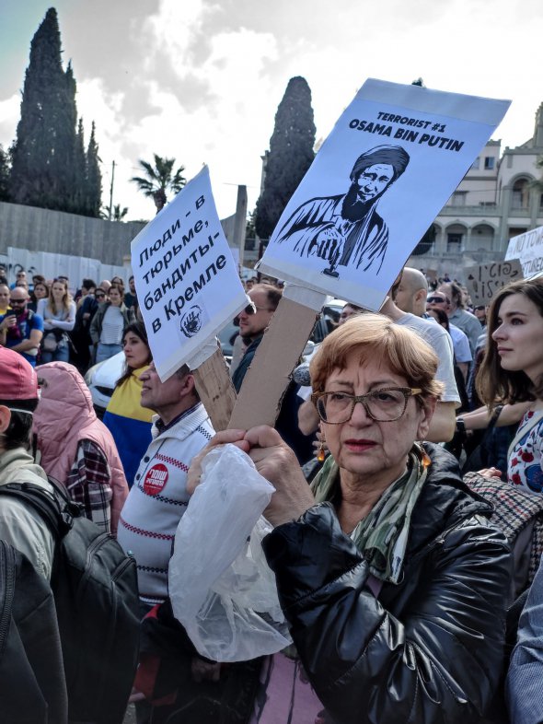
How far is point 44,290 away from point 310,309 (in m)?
10.2

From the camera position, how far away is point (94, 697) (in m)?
1.52

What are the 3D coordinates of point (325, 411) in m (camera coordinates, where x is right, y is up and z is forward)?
(0.13, -0.12, 1.53)

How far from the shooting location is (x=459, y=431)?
360cm

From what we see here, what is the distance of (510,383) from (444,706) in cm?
178

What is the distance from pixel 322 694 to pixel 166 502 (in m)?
1.38

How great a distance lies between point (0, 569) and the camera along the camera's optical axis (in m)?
1.20

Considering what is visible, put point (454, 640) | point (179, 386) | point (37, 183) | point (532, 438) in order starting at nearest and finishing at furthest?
point (454, 640) < point (532, 438) < point (179, 386) < point (37, 183)

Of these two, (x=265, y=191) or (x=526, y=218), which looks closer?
(x=265, y=191)

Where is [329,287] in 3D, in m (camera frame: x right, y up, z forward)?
(0.13, 0.17, 1.42)

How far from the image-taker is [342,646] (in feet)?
3.75

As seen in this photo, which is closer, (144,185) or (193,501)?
(193,501)

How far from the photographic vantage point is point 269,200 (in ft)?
148

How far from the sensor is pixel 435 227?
5641 centimetres

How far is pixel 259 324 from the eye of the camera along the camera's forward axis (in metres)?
4.09

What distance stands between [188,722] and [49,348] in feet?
27.3

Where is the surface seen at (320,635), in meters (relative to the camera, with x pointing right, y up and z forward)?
(0.09, -0.51, 1.16)

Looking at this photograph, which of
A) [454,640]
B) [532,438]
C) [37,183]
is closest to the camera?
[454,640]

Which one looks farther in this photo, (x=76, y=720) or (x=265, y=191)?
(x=265, y=191)

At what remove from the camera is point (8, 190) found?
137 feet

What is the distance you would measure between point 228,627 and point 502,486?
0.92m

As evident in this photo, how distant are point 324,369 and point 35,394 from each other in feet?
3.51

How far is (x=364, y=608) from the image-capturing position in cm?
117
